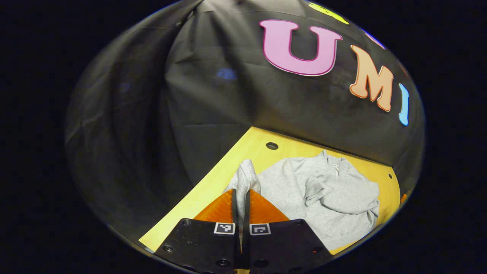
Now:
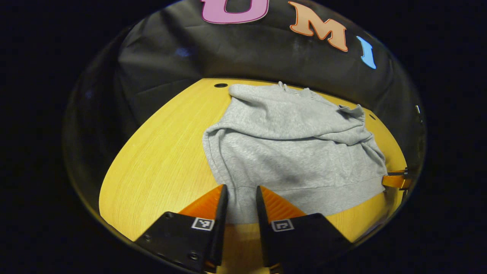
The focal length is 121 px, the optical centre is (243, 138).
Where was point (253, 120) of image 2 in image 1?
[303, 203]
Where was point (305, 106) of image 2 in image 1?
[340, 187]
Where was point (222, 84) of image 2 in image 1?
[273, 144]
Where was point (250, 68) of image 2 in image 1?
[300, 129]
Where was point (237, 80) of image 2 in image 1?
[284, 139]
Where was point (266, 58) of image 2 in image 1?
[318, 122]
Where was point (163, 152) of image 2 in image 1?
hidden
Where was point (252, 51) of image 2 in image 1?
[307, 113]
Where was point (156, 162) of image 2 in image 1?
hidden
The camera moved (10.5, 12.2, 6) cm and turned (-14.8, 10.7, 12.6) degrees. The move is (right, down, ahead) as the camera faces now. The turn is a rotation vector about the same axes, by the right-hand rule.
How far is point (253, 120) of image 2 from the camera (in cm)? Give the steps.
Same point in image 1: (303, 203)
Lens distortion: too large to triangulate
Depth by eye ≈ 22.9 cm
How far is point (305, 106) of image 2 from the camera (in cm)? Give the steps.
Same point in image 1: (340, 187)
Lens distortion: too large to triangulate
Depth by eye ≈ 26.5 cm
